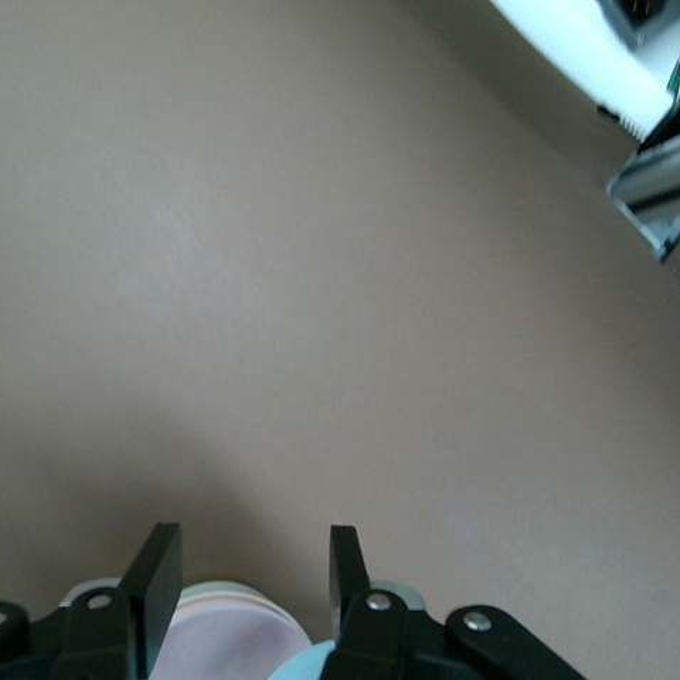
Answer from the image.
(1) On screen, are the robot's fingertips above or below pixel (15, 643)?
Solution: above
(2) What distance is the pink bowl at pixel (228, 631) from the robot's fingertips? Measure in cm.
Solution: 17.4
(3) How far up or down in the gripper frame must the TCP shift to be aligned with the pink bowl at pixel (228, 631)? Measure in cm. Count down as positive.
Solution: 11.0
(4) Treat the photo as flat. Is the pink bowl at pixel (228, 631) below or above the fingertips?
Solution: below
